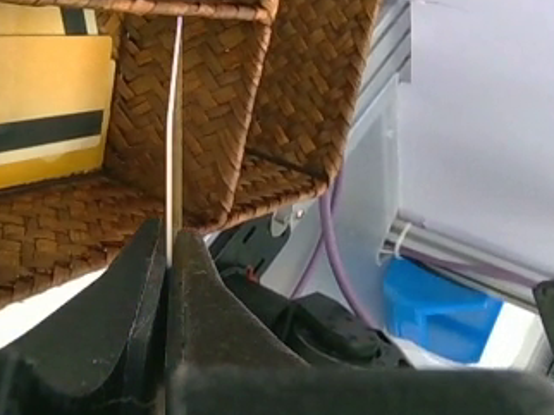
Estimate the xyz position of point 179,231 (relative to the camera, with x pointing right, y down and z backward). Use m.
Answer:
(-0.020, 0.005, -0.137)

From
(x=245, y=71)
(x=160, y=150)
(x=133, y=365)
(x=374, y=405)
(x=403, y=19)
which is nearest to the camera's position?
(x=374, y=405)

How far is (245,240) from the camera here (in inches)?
18.93

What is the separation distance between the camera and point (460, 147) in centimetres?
66.8

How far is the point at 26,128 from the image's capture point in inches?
10.84

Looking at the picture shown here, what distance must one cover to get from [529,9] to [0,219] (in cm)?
43.1

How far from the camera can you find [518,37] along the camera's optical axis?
54.7 centimetres

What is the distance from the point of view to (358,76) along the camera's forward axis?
1.207 feet

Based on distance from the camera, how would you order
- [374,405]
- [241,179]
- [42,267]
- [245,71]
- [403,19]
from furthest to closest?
[403,19] → [241,179] → [245,71] → [42,267] → [374,405]

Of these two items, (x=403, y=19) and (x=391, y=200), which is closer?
(x=403, y=19)

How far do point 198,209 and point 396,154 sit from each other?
0.436 m

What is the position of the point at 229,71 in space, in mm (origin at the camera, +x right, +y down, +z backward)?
(-20, -58, -284)

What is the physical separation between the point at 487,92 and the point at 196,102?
38.0cm

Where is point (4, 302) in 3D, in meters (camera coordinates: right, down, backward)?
(-0.083, 0.029, -0.199)

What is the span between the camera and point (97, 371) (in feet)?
0.230

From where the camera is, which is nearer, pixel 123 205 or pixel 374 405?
pixel 374 405

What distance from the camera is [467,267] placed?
74.6cm

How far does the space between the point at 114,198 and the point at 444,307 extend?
550 millimetres

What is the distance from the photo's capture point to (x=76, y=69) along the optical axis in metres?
0.289

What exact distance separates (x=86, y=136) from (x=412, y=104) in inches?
16.37

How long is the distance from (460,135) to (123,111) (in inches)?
16.52

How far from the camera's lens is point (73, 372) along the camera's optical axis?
2.68 inches

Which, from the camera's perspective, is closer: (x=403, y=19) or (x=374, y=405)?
(x=374, y=405)
